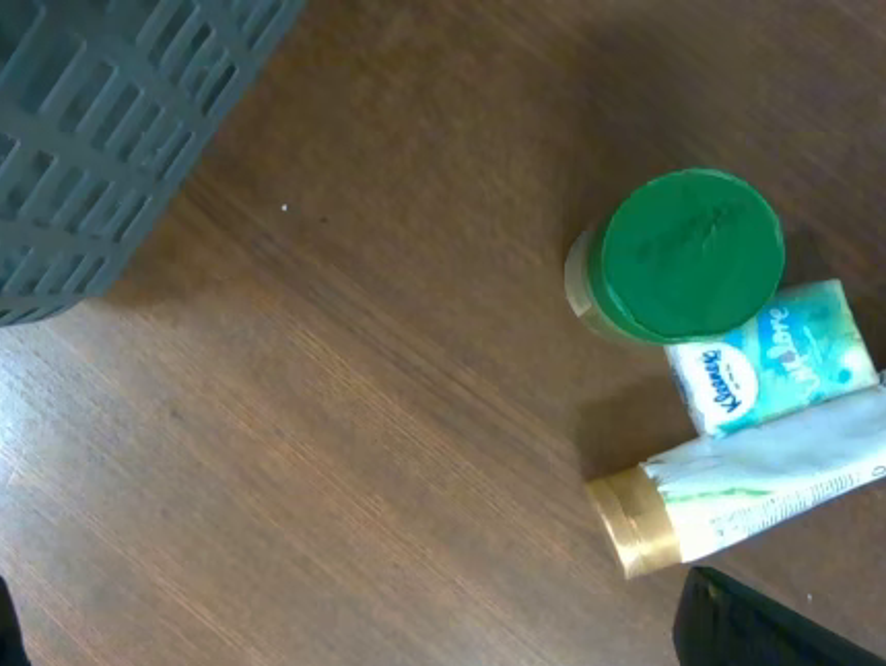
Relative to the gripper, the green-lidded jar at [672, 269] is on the right.
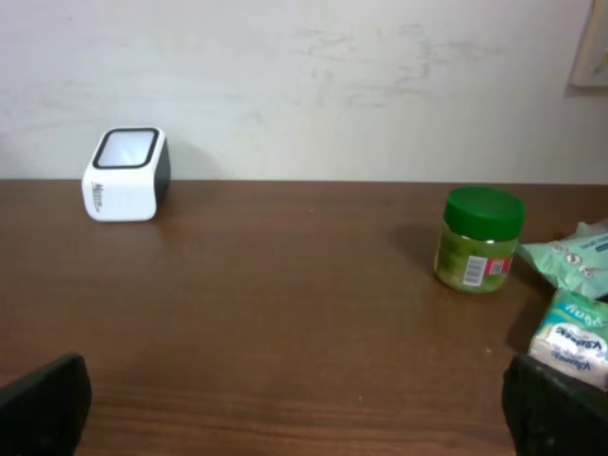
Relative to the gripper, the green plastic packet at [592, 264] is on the right.
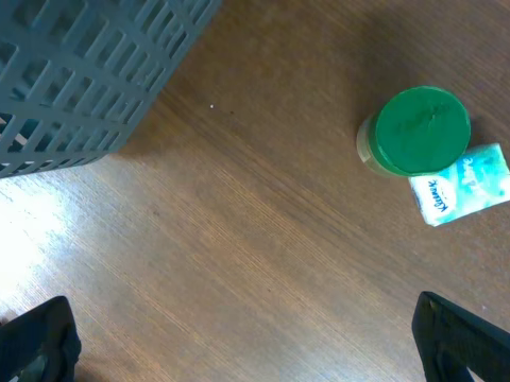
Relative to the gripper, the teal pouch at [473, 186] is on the right.
